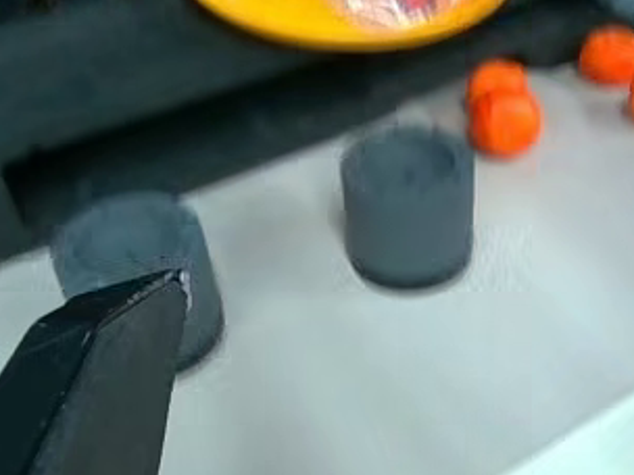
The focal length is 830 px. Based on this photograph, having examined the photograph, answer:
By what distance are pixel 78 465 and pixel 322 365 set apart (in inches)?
11.43

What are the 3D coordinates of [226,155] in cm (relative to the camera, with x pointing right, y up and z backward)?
(-4.9, 4.5, -45.4)

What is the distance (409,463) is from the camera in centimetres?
31.5

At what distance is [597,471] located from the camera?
0.988 ft

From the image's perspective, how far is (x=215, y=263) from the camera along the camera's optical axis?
414 mm

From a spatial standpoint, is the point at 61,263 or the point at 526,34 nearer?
the point at 61,263

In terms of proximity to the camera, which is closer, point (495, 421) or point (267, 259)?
point (495, 421)

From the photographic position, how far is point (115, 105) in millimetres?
401

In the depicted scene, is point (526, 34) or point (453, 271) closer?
point (453, 271)

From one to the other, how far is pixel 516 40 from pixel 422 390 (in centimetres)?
24.7

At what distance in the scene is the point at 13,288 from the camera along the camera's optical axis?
41.1 centimetres

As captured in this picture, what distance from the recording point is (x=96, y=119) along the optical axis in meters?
0.399

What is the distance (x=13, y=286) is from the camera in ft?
1.353

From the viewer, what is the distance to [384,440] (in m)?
0.325

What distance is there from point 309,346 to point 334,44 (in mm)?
151

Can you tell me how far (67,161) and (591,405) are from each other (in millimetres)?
284

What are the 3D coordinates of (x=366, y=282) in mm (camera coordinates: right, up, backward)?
(24, -22, -393)

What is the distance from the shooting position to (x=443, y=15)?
423mm

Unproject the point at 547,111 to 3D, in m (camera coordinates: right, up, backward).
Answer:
(0.138, 0.076, -0.483)

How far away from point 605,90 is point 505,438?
265 millimetres

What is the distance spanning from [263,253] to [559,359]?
15.6 centimetres
